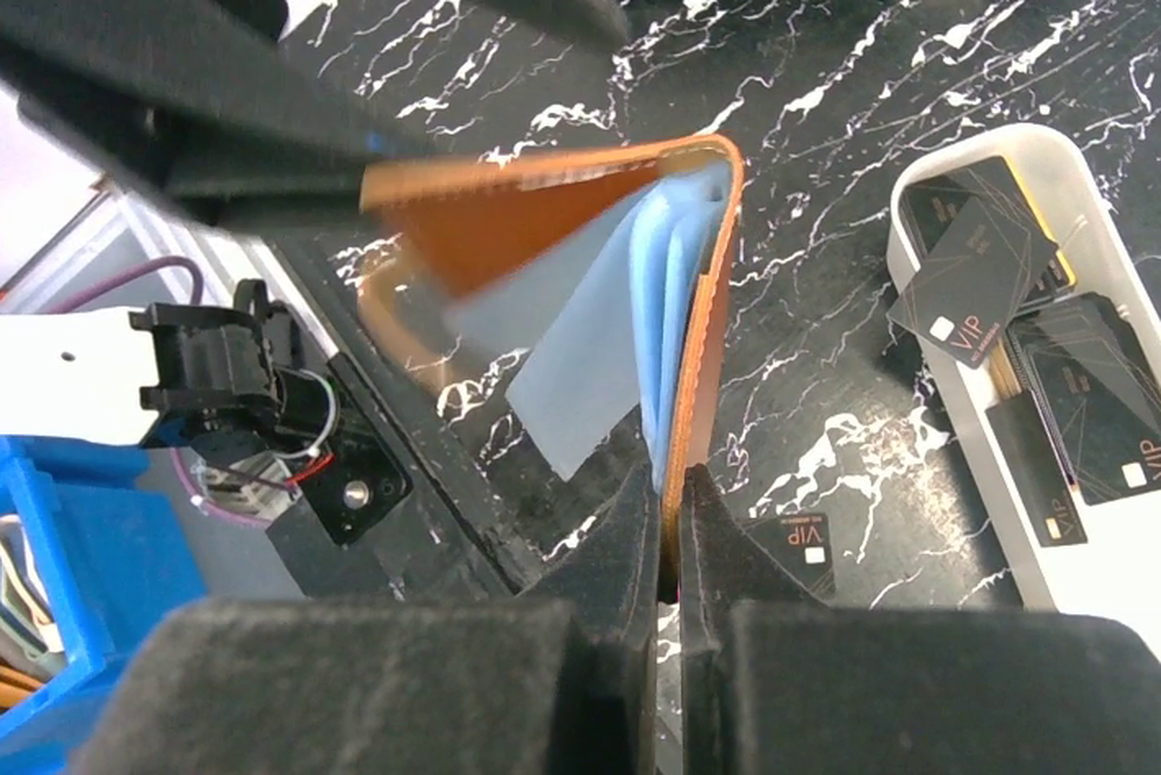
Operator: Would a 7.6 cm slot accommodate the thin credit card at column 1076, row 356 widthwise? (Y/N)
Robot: Y
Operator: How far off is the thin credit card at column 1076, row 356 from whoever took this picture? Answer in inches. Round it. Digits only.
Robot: 15
